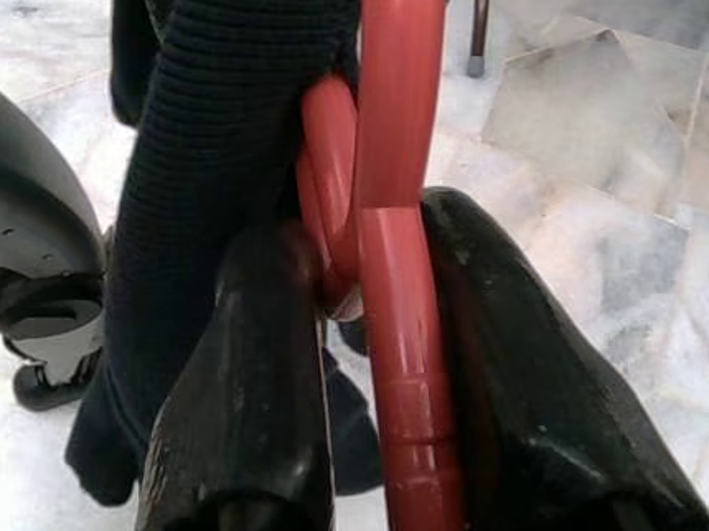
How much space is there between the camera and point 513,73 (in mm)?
1080

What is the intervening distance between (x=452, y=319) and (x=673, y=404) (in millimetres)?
937

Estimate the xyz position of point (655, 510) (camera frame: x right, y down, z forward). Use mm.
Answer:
(30, 25, 68)

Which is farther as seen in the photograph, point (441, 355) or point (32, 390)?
point (32, 390)

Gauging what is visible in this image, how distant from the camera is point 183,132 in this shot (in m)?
0.087

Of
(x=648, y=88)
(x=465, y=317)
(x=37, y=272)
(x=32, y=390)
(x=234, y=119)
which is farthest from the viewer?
(x=648, y=88)

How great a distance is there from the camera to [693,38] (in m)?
1.174

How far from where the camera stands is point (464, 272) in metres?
0.070

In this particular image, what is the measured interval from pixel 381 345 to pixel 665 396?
93.6cm

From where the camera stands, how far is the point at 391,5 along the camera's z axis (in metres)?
0.062

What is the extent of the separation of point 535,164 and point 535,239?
0.128 metres

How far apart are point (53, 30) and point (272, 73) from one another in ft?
3.436

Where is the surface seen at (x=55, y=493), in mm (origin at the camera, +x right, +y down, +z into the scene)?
(-338, 258, 705)

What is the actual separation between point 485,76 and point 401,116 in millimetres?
1059

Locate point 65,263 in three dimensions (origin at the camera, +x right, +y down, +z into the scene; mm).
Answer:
(-169, -2, 370)

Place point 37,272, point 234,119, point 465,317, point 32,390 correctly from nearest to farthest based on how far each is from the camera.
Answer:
point 465,317, point 234,119, point 37,272, point 32,390

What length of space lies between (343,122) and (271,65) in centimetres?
1.1

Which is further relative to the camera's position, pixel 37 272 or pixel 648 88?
pixel 648 88

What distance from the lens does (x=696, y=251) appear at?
99.9 centimetres

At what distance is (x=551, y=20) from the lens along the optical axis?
44.86 inches

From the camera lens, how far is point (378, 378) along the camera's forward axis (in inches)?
2.65

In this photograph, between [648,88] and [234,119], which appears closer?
[234,119]

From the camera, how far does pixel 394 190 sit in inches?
2.75
